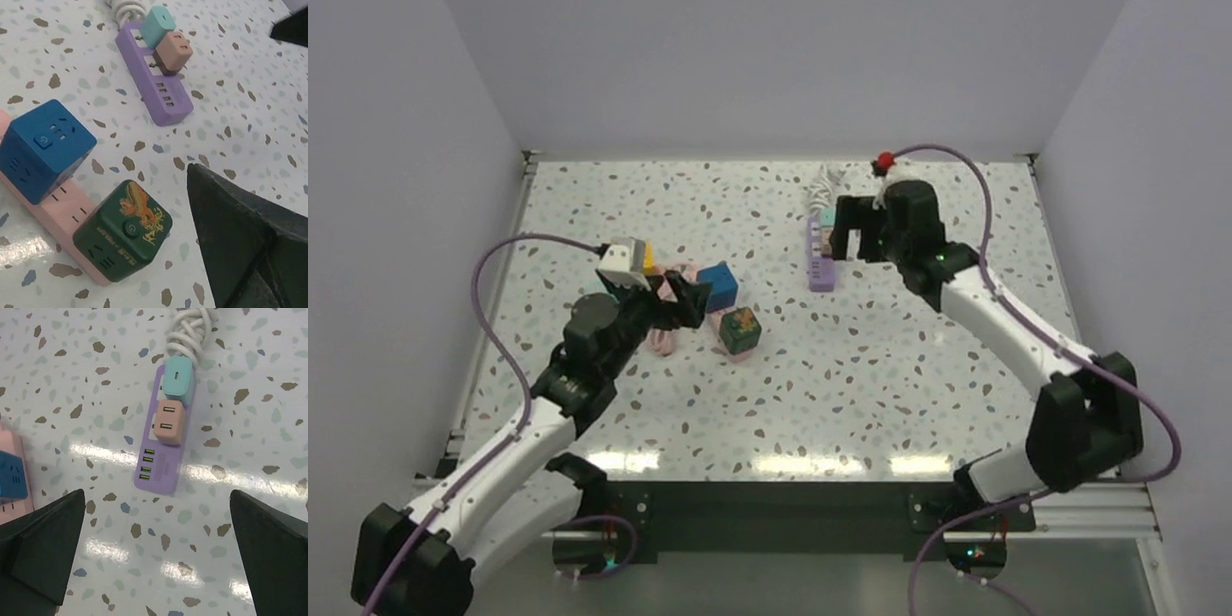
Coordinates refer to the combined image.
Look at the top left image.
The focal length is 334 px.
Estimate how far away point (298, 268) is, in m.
0.07
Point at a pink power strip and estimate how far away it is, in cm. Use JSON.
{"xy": [55, 208], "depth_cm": 30.7}
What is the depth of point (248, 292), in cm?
8.7
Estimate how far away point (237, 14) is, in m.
0.68
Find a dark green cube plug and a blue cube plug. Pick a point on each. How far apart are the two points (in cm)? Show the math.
Dark green cube plug: at (122, 230), depth ~ 25.5 cm
Blue cube plug: at (44, 149), depth ~ 26.7 cm
Offset in the image plane ~ 8.6 cm
Depth offset = 26.7 - 25.5 = 1.2 cm
Distance = sqrt(offset in the image plane**2 + depth offset**2) = sqrt(8.6**2 + 1.2**2) = 8.7 cm
